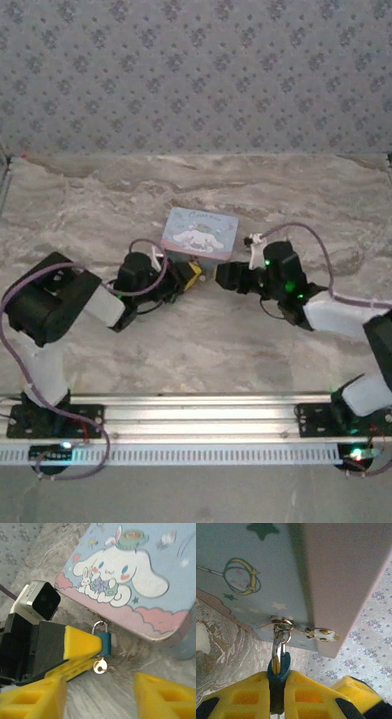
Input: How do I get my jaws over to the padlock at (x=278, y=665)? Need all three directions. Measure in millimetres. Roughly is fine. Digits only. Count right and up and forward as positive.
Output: +1, +16, -5
